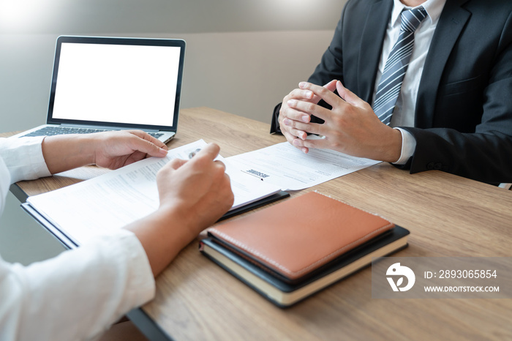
<question>Measure the laptop keyboard at (72, 131) to the white document paper at (128, 197), straight line. Answer in mm.</question>
<answer>A straight line from the laptop keyboard at (72, 131) to the white document paper at (128, 197) would be 332 mm long.</answer>
<question>For point (41, 112) and the black notebook at (314, 279), which is farther from the camera?</question>
<answer>Of point (41, 112) and the black notebook at (314, 279), the more distant from the viewpoint is point (41, 112).</answer>
<question>Can you tell how far the laptop at (114, 85) is from the camera (mm)?</question>
<answer>From the look of it, the laptop at (114, 85) is 1036 mm from the camera.</answer>
<question>Tell me the distance from the viewpoint to the stacked notebook at (300, 246). Answer in mm.</question>
<answer>Measured from the camera, the stacked notebook at (300, 246) is 593 mm away.</answer>
<question>How much more distant from the viewpoint is the shirt cuff at (406, 146) than the white document paper at (128, 197) (mm)?</question>
<answer>The shirt cuff at (406, 146) is more remote from the camera than the white document paper at (128, 197) by 134 mm.</answer>
<question>Quick one: depth of the laptop keyboard at (72, 131) (mm)?</question>
<answer>From the look of it, the laptop keyboard at (72, 131) is 1008 mm from the camera.</answer>
<question>Who's farther from the camera here, point (121, 94) or point (46, 61)?</question>
<answer>Of point (121, 94) and point (46, 61), the camera is farther from point (46, 61).</answer>
<question>Estimate the camera's range to point (219, 217). Answer in mm.</question>
<answer>The range from the camera to point (219, 217) is 676 mm.</answer>
